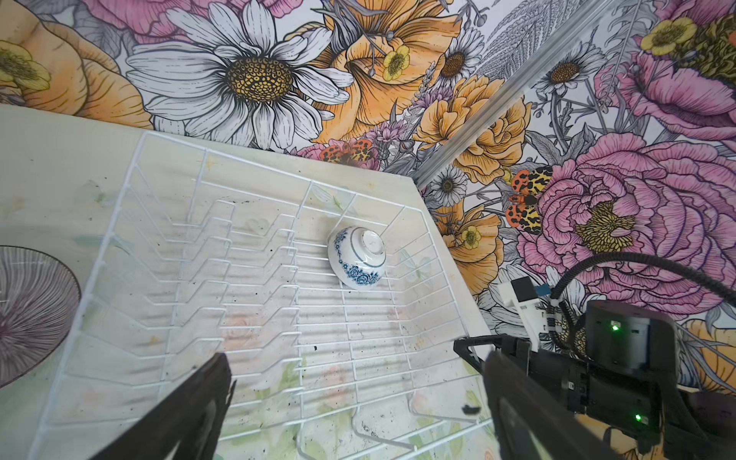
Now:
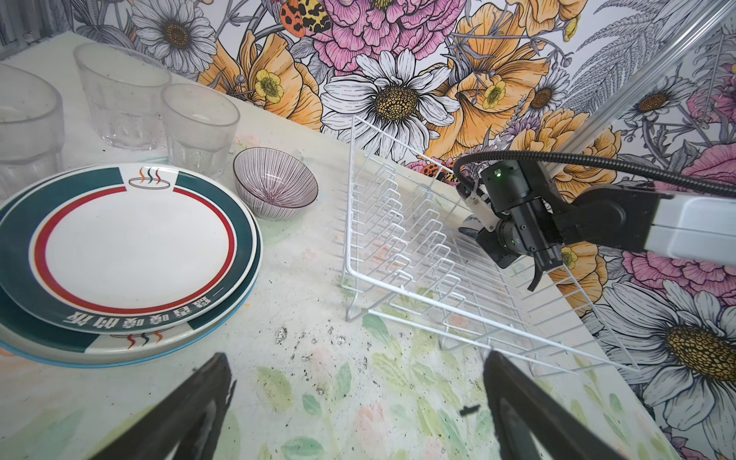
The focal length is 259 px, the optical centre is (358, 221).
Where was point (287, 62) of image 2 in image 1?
[26, 21]
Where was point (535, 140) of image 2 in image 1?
[448, 110]
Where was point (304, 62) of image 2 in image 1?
[63, 22]
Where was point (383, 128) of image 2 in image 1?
[252, 113]
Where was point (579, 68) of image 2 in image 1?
[495, 28]
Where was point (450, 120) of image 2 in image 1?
[344, 97]
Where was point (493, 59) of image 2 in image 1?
[389, 16]
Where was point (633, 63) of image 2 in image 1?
[552, 21]
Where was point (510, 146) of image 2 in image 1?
[421, 120]
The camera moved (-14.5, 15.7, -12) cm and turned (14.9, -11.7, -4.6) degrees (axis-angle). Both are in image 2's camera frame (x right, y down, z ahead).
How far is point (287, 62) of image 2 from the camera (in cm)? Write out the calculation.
In image 1: (26, 21)
Lens distortion: small, but non-square pixels can throw off triangulation
Depth ~ 52.8 cm
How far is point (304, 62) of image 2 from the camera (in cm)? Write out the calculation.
In image 1: (63, 22)
Lens distortion: small, but non-square pixels can throw off triangulation
Depth ~ 53.4 cm
